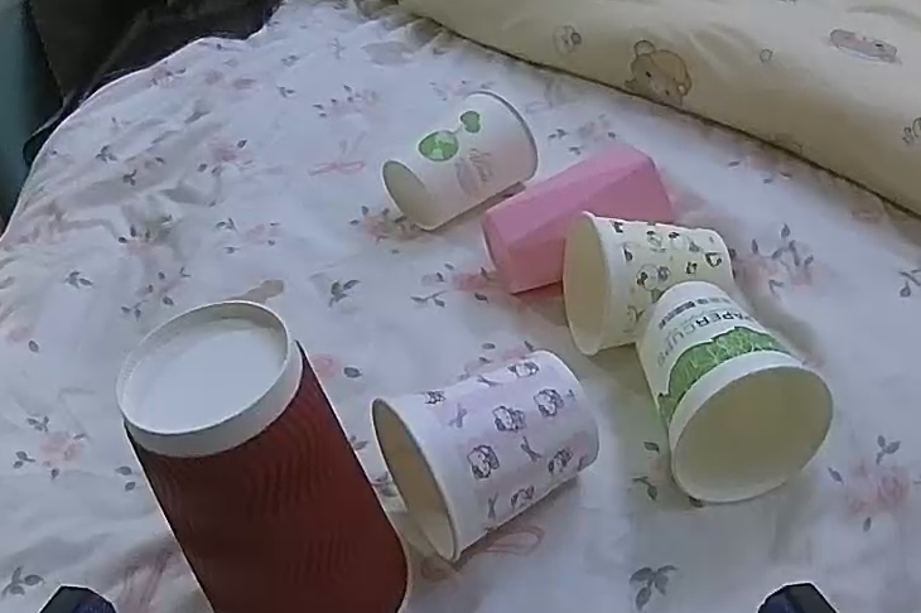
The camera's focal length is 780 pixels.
Input: If a cover slid in from the right edge of the image, would the green-label cup near (733, 392) be hidden before or after the dark red ribbed paper cup near (265, 505)?
Output: before
Input: If the image were spun half a turn in its own plane, would the dark red ribbed paper cup near (265, 505) lie to the left or right of the beige cup near (637, 279)?
Output: right
Input: Suppose a radar at the camera lens pinged once. Would the echo off the beige cup near (637, 279) arrive after the echo off the dark red ribbed paper cup near (265, 505)?
Output: yes
Input: To slide the green-label cup near (733, 392) toward the green-leaf cup near (459, 157), which way should I push it, left or right, from the camera's view?
Output: left
Input: If a scanner swept across the photo starting from its left edge, which would it reach first, the white kitty-print cup near (487, 447) or the beige cup near (637, 279)?
Output: the white kitty-print cup
